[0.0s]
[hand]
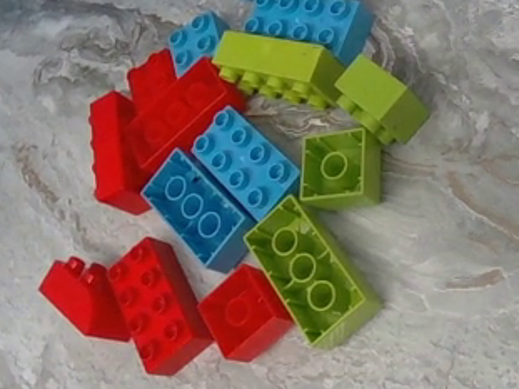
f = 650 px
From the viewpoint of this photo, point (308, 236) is 0.303 m away.
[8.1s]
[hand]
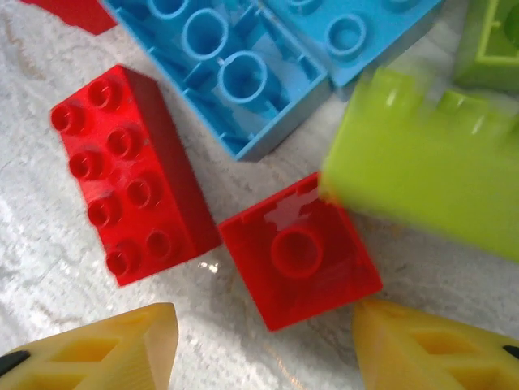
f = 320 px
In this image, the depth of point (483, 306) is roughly 0.089 m.
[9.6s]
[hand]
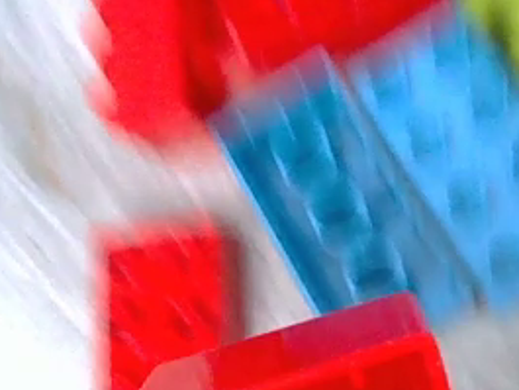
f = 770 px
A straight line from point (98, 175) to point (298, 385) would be 0.157 m long.
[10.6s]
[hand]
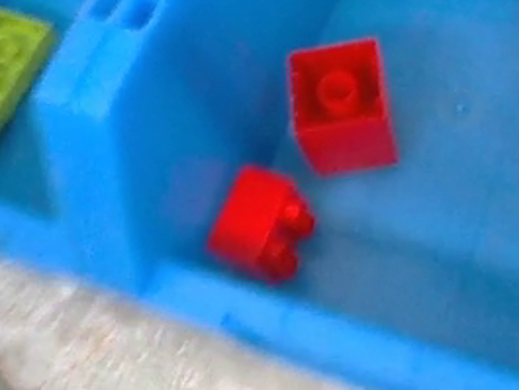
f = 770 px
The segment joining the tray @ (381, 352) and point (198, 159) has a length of 0.082 m.
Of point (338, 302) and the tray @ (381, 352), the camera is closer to the tray @ (381, 352).
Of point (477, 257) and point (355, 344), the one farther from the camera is point (477, 257).
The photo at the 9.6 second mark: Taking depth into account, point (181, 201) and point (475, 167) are 0.080 m apart.
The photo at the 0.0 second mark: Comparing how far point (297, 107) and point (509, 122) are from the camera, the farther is point (297, 107).
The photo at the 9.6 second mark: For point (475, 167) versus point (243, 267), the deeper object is point (243, 267).
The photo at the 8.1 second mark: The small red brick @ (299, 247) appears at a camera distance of 0.086 m.
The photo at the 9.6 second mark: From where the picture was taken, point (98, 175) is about 0.215 m away.
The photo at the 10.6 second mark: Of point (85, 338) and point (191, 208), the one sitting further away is point (85, 338).
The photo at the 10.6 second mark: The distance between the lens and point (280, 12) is 0.270 m.
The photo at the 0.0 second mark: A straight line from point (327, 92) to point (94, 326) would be 0.164 m long.
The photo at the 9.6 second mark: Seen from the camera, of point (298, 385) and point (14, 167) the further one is point (14, 167).
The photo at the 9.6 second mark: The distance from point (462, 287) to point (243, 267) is 0.058 m.
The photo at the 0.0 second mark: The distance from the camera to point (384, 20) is 0.329 m.
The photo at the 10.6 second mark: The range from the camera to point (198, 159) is 0.244 m.
